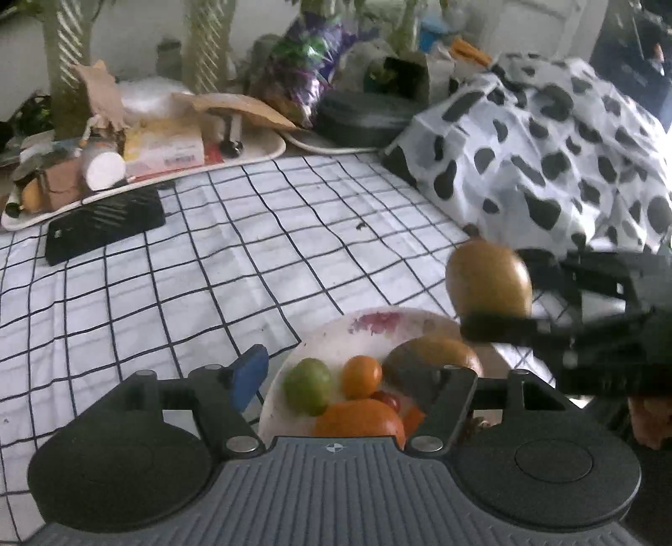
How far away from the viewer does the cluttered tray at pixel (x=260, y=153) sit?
41 centimetres
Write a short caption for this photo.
Robot gripper over a plate of fruit
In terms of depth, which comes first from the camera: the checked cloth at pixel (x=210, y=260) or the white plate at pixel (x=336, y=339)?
the white plate
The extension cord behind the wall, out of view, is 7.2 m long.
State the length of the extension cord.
7.2 m
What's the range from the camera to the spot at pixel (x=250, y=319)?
24 centimetres
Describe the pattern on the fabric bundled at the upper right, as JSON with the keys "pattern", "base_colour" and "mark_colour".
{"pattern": "irregular spots", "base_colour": "white", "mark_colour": "black"}
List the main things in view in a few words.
Gripper, fruit, plate, tablecloth, spotted fabric, black phone-like object, patterned glass vases, cluttered tray
